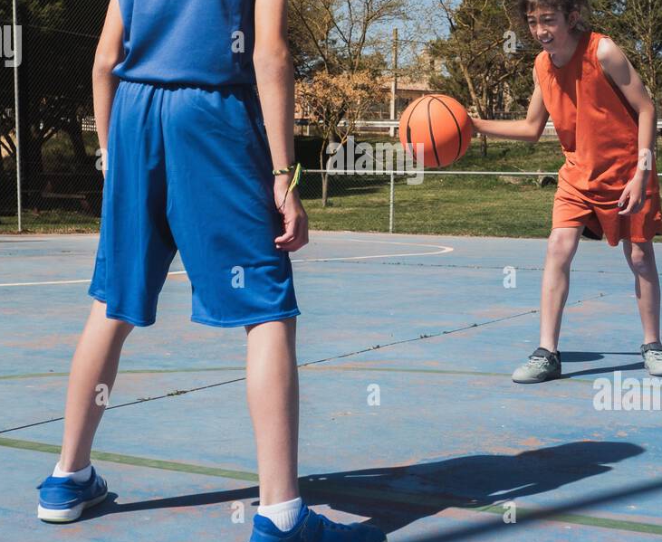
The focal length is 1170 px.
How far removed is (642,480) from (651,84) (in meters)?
33.8

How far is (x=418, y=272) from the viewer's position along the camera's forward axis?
10.8 m

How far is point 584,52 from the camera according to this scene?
5198mm

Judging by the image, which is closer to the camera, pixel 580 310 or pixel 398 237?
pixel 580 310

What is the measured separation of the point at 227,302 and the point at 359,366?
8.93 ft

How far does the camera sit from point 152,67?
2.84 meters

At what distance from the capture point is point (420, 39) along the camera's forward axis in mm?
33285

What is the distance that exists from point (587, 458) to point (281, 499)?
4.55 ft

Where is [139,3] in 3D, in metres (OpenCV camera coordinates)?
(-0.47, -0.66, 2.88)

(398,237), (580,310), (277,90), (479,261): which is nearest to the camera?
(277,90)

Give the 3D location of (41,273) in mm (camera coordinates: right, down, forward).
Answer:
(-2471, 19, 10126)

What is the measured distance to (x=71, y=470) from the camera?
3064 millimetres

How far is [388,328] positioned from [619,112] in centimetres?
205

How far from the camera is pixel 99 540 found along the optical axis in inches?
114

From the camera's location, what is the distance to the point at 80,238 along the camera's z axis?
1616 centimetres

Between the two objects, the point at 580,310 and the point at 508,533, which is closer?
the point at 508,533

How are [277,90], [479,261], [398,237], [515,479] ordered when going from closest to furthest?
[277,90] < [515,479] < [479,261] < [398,237]

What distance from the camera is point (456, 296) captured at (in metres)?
8.63

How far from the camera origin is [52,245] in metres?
14.3

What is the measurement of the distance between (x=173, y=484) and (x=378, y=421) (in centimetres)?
107

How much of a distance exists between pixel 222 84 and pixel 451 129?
9.44 feet

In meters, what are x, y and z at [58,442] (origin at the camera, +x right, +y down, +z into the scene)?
(-0.89, 0.56, 3.91)

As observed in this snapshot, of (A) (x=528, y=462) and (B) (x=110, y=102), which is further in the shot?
(A) (x=528, y=462)
